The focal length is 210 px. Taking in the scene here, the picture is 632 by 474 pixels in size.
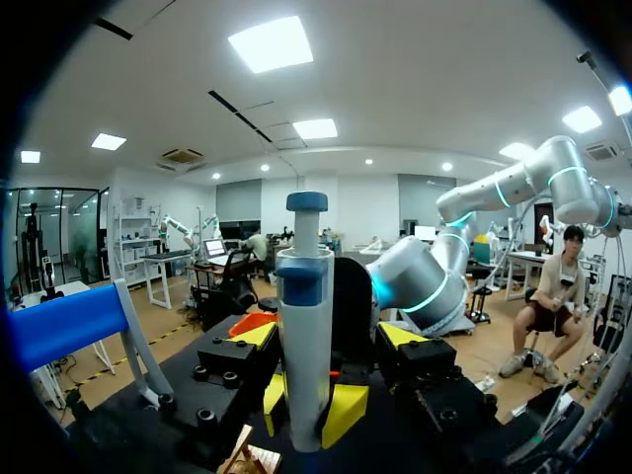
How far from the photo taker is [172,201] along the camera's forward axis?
13.559ft

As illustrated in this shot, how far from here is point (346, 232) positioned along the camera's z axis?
5207 mm

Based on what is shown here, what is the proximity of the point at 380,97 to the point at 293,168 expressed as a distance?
10.171 feet

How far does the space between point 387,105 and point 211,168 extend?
3711mm

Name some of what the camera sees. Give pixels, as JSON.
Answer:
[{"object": "pipette", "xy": [305, 326]}]

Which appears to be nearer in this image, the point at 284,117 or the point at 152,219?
the point at 284,117

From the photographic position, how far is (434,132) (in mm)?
2673

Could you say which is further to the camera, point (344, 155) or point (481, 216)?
point (481, 216)

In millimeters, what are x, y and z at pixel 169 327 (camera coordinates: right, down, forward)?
(-1843, 948, 1829)

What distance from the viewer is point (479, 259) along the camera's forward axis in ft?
6.681

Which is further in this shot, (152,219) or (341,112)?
(152,219)

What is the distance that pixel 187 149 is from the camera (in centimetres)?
289.4

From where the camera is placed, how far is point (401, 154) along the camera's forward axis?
3604mm

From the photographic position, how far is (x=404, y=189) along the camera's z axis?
506.2 centimetres

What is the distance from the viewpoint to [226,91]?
1604 millimetres

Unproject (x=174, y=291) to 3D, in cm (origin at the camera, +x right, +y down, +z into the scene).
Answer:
(-276.1, 81.7, 303.4)

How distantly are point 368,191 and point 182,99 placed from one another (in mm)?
4551

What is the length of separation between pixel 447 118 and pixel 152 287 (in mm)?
5819
